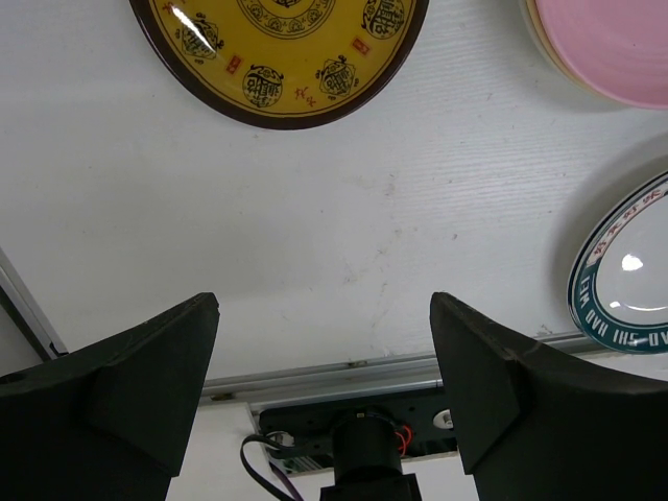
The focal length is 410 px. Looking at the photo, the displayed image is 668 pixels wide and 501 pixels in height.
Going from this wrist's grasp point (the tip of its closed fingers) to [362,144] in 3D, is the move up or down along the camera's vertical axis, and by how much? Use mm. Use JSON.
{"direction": "up", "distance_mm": 89}

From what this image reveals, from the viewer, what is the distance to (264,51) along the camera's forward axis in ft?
0.737

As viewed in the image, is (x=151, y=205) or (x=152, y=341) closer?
(x=152, y=341)

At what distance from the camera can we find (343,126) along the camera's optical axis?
0.847 ft

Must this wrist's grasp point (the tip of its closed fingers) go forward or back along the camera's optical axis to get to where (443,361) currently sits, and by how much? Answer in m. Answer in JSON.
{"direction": "back", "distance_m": 0.020}

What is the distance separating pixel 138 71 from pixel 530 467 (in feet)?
0.868

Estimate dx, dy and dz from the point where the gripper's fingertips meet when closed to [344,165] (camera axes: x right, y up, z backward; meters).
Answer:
(0.011, 0.077, -0.122)

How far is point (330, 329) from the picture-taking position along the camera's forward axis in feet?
1.134

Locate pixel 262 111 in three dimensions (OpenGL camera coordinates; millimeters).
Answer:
(-43, 83, -233)

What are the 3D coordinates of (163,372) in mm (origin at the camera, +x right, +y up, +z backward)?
(-44, -30, -104)

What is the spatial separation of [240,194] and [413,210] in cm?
12.2

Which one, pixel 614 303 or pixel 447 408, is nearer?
pixel 614 303

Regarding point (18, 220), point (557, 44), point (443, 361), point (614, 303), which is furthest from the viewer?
point (614, 303)

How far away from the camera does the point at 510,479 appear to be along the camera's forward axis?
81mm

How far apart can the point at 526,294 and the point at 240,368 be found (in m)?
0.255

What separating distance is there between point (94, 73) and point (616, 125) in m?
0.328

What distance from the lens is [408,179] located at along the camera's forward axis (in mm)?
279

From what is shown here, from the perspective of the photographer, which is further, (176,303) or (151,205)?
(176,303)

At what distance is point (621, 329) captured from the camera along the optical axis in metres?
0.349

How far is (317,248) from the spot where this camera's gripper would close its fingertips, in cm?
15.6

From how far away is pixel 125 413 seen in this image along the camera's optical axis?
8.6cm

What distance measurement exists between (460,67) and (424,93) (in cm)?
2.5

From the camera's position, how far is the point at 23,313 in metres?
0.325

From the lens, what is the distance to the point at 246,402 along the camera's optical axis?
1.263 ft

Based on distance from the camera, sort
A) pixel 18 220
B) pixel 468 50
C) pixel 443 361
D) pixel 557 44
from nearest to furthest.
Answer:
pixel 443 361, pixel 557 44, pixel 468 50, pixel 18 220

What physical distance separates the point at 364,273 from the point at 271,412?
0.183m

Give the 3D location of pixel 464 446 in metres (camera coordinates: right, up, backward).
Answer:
(0.034, -0.051, -0.108)
